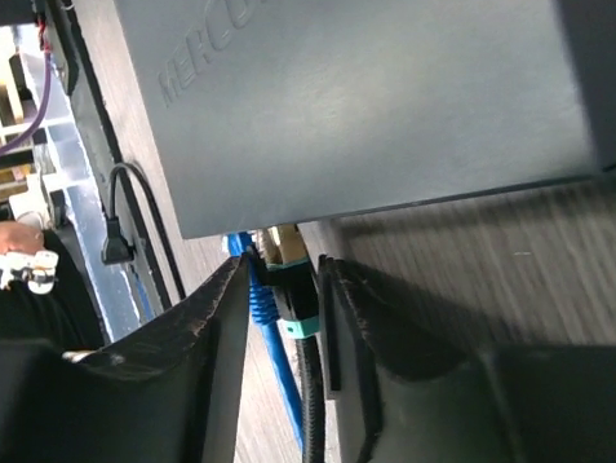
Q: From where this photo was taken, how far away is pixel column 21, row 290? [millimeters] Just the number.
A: 890
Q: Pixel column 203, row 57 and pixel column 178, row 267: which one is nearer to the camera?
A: pixel column 203, row 57
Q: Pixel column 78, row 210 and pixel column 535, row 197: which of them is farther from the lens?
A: pixel column 78, row 210
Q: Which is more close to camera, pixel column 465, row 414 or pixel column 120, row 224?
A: pixel column 465, row 414
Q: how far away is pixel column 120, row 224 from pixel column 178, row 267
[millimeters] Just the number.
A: 141
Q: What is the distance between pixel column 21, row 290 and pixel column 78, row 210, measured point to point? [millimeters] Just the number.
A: 275
